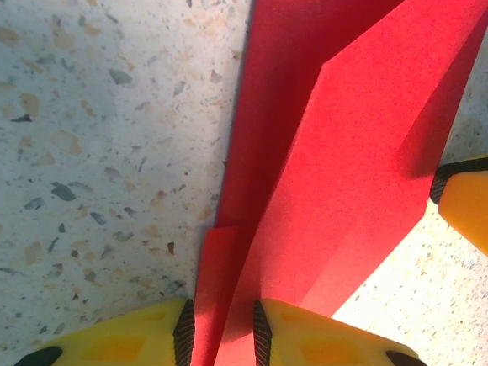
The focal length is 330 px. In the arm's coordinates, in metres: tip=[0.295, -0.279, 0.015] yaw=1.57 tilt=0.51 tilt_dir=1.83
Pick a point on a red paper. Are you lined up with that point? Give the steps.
Red paper: at (354, 80)
Spot straight below the gripper: (219, 308)
Gap right in the picture ≈ 0.038 m
Gap up in the picture ≈ 0.062 m
Picture right, in the arm's axes = (cos(yaw), sin(yaw)) = (cos(1.57), sin(1.57)) = (0.001, 1.000)
Picture up, in the arm's axes = (-sin(yaw), cos(yaw)) = (-1.000, 0.001)
Move = gap right * picture right + gap up * picture up = 0.038 * (0.001, 1.000) + 0.062 * (-1.000, 0.001) = (-0.062, 0.038) m
Goal = tip + move = (0.295, -0.279) + (-0.062, 0.038) = (0.233, -0.241) m
Distance to move = sqrt((-0.062)^2 + 0.038^2) = 0.073 m
Lined up (within 0.02 m)? 0.073 >= 0.02, so no
